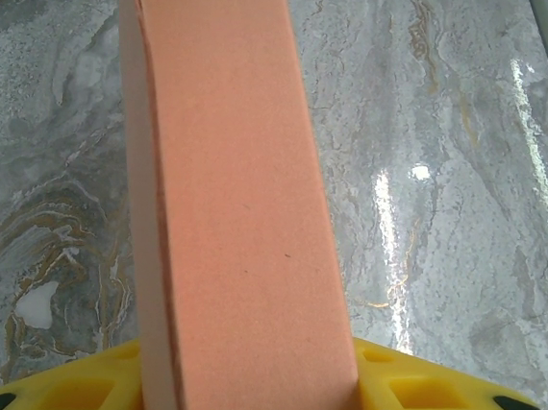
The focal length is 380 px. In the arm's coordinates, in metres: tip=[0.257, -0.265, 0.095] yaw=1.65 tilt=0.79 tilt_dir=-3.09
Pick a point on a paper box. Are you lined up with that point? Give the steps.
Paper box: pixel (233, 207)
Going straight down, the gripper lands at: (252, 359)
Gap right in the image ≈ -0.004 m
Gap up in the image ≈ 0.025 m
Image right, in the arm's axes = (cos(yaw), sin(yaw)) = (cos(1.65), sin(1.65)) = (-0.079, 0.997)
Image up, in the arm's axes = (-sin(yaw), cos(yaw)) = (-0.997, -0.079)
Move = gap right * image right + gap up * image up = -0.004 * (-0.079, 0.997) + 0.025 * (-0.997, -0.079) = (-0.025, -0.006) m
Target = tip + move = (0.257, -0.265) + (-0.025, -0.006) = (0.232, -0.271) m
Distance to move = sqrt((-0.025)^2 + (-0.006)^2) = 0.026 m
Lined up (within 0.02 m)? 0.026 >= 0.02, so no
